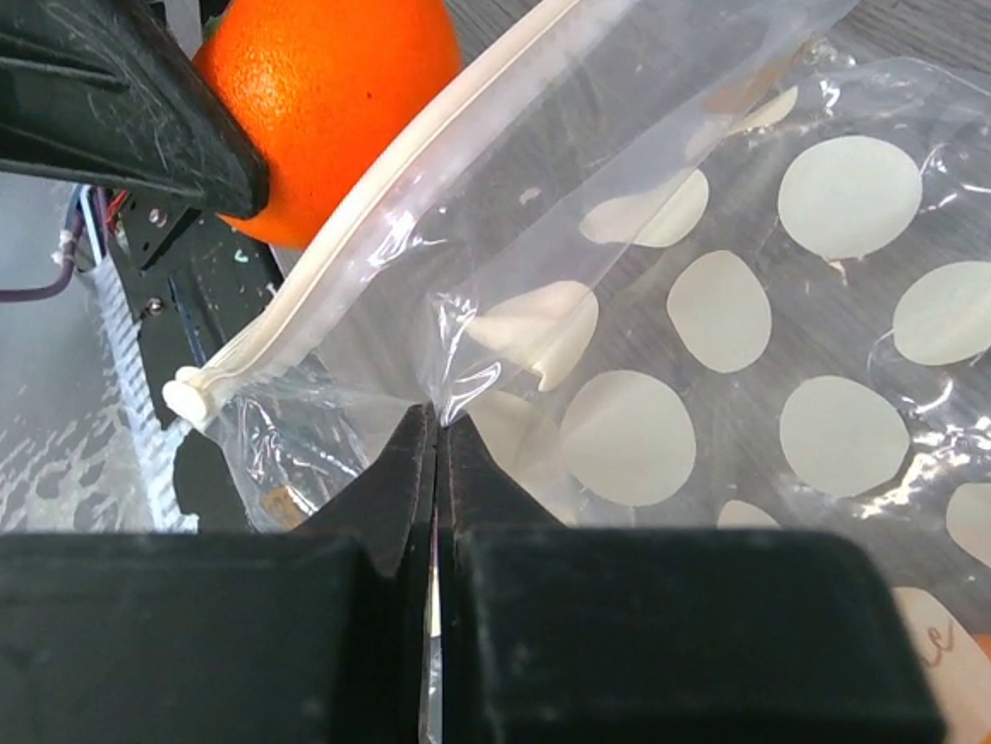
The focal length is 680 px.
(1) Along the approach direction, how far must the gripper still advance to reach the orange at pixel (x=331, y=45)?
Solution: 5.2 centimeters
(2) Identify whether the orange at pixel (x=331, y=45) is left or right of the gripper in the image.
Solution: Left
